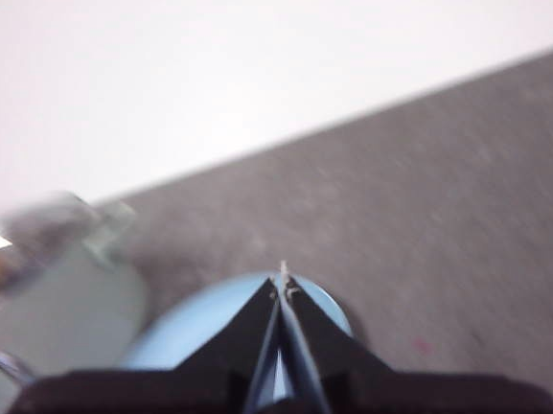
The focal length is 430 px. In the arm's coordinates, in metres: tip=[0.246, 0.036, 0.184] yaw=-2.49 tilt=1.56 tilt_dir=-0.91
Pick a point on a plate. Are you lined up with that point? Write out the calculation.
Plate: pixel (197, 325)
Going straight down, the gripper lands: below the picture
Offset right in the picture: about -0.131 m
Offset up in the picture: about 0.218 m
Picture right, in the arm's axes = (cos(yaw), sin(yaw)) = (cos(-2.49), sin(-2.49)) = (-0.795, -0.606)
Picture up, in the arm's axes = (-sin(yaw), cos(yaw)) = (0.606, -0.795)
Move = offset right * picture right + offset up * picture up = -0.131 * (-0.795, -0.606) + 0.218 * (0.606, -0.795) = (0.236, -0.094) m
Goal = tip + move = (0.246, 0.036) + (0.236, -0.094) = (0.482, -0.058) m
Distance to move = sqrt(0.236^2 + (-0.094)^2) = 0.254 m
Lined up (within 0.02 m)? 0.254 >= 0.02, so no
